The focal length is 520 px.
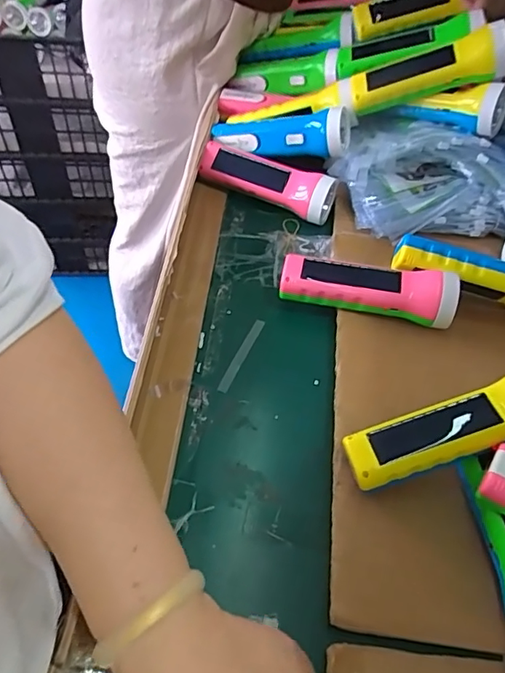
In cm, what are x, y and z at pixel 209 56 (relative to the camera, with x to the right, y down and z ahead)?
(-5.4, -35.0, 64.8)

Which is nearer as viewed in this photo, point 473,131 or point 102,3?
point 473,131

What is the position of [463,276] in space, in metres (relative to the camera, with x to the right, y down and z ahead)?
(0.202, -0.057, 0.490)

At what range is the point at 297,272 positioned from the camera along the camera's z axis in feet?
1.597

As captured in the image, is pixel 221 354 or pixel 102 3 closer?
pixel 221 354

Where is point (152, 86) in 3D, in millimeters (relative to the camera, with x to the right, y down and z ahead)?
(-134, -337, 700)

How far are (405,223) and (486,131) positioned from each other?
0.417 feet

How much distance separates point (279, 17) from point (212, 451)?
564mm

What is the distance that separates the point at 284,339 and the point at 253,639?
10.85 inches

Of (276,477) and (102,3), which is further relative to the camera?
(102,3)

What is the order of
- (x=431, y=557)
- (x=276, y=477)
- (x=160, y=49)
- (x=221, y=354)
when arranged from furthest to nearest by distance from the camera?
(x=160, y=49), (x=221, y=354), (x=276, y=477), (x=431, y=557)

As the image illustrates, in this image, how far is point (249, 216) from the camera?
60.4 cm

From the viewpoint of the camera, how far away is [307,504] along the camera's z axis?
0.399m

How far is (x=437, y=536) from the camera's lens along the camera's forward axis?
0.378 metres

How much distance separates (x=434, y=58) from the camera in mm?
539

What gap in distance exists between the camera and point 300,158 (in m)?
0.588

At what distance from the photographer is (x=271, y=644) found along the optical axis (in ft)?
0.918

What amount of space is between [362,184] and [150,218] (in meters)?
0.443

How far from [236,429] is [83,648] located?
0.190 meters

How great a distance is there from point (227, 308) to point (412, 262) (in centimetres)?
18.6

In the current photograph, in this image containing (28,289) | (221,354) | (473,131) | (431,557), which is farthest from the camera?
(473,131)

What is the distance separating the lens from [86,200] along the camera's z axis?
1.247m

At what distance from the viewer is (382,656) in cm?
33.2
